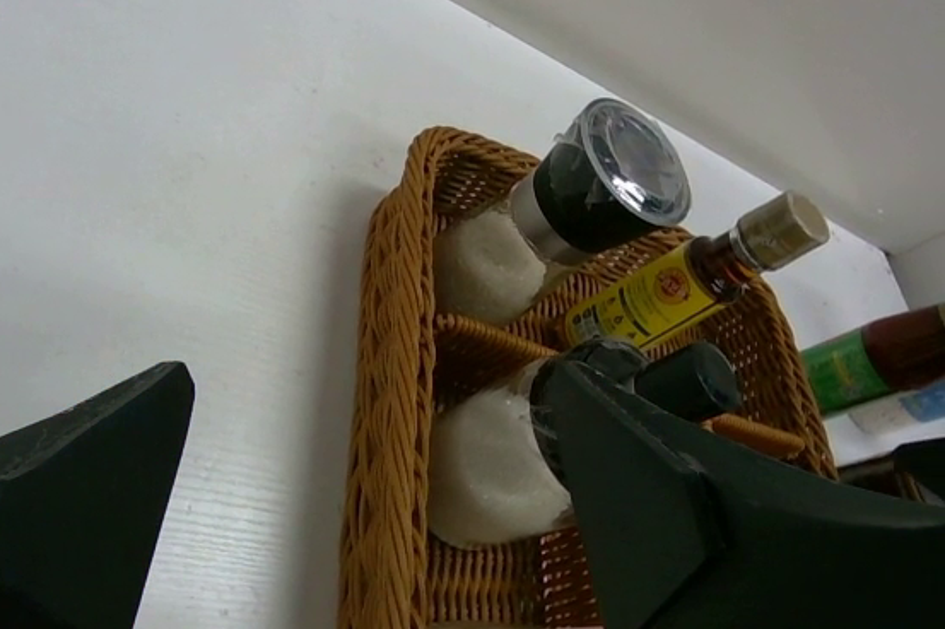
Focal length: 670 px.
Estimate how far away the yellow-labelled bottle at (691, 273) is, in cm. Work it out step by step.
Actual span ≈ 3.6 cm
Opposite edges: (677, 248), (714, 312)
Span in pixels = √((714 − 677)² + (312 − 248)²) = 74 px
Depth = focal length × actual span / span in pixels = 670 × 3.6 / 74 = 32.6 cm
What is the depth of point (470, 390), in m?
0.336
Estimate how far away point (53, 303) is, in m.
0.270
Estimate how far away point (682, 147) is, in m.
0.627
